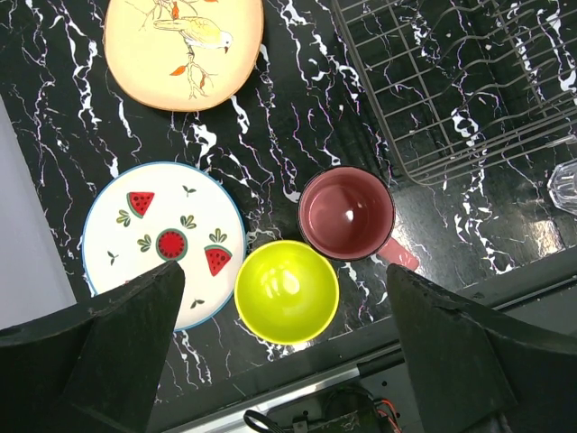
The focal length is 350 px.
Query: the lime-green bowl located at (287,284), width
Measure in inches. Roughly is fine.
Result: 4 in.
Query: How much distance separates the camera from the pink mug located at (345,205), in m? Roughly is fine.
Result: 0.42 m.
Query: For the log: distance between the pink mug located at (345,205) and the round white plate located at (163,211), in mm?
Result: 224 mm.
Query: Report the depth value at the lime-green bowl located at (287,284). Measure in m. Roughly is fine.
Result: 0.41 m.
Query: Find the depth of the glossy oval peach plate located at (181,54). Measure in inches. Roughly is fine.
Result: 17 in.
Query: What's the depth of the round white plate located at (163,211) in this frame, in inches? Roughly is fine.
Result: 17 in.
